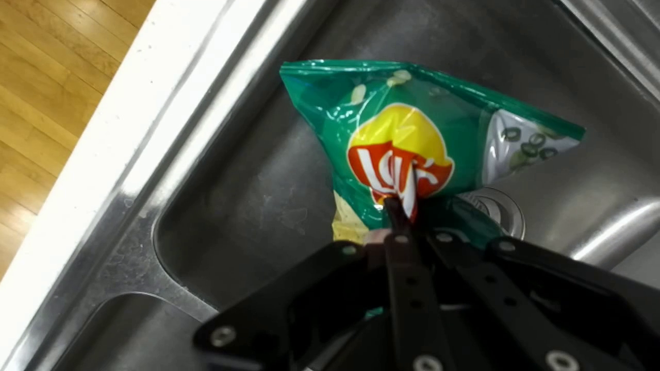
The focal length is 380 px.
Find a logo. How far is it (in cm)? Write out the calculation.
Location: (399, 161)
Edge pixels: (370, 119), (429, 195)
Size in pixels = √((429 − 370)² + (195 − 119)²) = 96 px
Physical size ≈ 3.8 cm
Depth = focal length × physical size ÷ size in pixels = 380 × 3.8 ÷ 96 = 15.0 cm
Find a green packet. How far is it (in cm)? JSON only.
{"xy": [425, 135], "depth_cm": 13.9}
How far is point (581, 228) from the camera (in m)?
0.42
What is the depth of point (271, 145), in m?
0.41
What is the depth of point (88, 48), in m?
1.12
